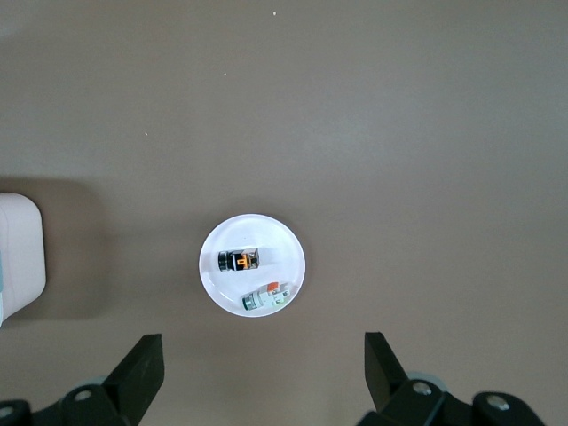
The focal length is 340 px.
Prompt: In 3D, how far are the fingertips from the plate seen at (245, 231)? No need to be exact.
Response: 45 centimetres

